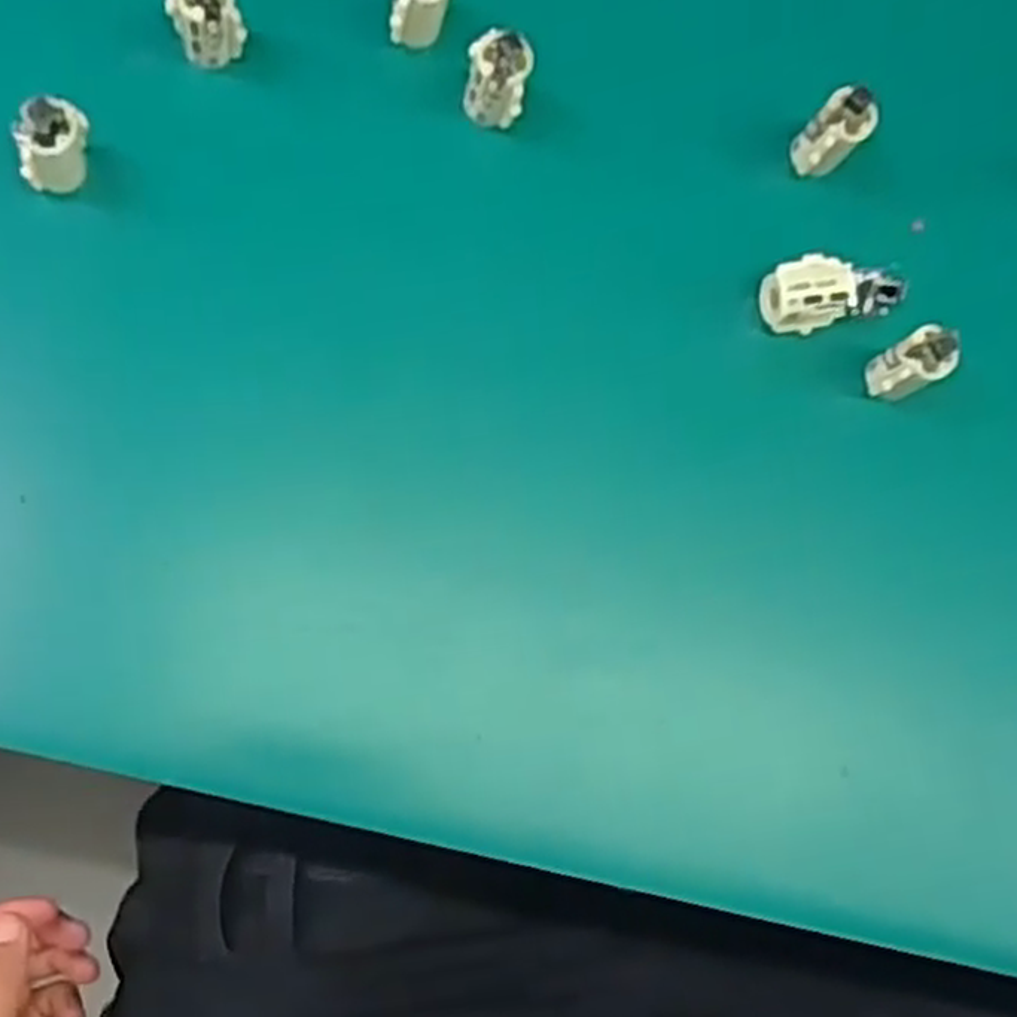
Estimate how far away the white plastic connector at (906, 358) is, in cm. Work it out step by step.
Edge pixels: (867, 394), (957, 335)
Actual size ~ 2.9 cm
Size in the image = sqrt((957 - 867)**2 + (394 - 335)**2) = 108 px
Focal length ~ 1100 px
Distance = focal length * actual size / size in the image = 1100 * 2.9 / 108 = 29.5 cm
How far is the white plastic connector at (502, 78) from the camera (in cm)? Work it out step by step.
Edge pixels: (505, 28), (494, 130)
Actual size ~ 2.7 cm
Size in the image = sqrt((505 - 494)**2 + (130 - 28)**2) = 103 px
Distance = focal length * actual size / size in the image = 1100 * 2.7 / 103 = 28.8 cm
